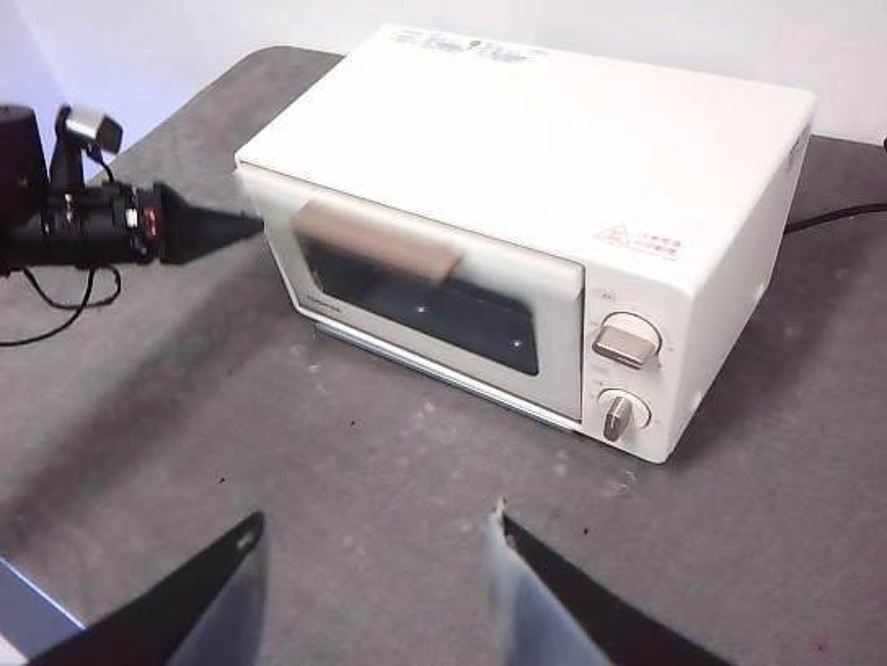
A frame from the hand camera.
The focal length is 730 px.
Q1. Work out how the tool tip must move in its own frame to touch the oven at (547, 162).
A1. Right: 11.3cm, up: 3.6cm and forward: 39.5cm

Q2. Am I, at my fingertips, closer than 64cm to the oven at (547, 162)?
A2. Yes

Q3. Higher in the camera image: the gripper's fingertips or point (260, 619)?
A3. The gripper's fingertips

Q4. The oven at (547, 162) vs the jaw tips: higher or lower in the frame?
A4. Higher

